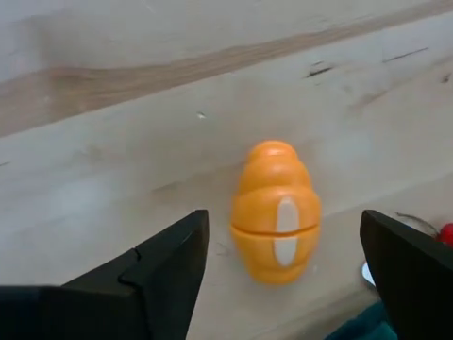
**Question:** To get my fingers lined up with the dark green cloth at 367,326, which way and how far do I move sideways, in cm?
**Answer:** 4.7 cm to the right, approximately.

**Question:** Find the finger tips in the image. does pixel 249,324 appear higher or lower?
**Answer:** Pixel 249,324 is lower in the image.

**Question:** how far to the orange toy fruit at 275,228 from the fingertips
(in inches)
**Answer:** The gap is 0.9 in.

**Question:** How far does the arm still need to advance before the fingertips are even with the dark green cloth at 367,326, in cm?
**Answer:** Roughly 3.1 cm ahead of the tips.

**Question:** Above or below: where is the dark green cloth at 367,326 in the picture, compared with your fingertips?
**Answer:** In the picture, the dark green cloth at 367,326 is below the fingertips.

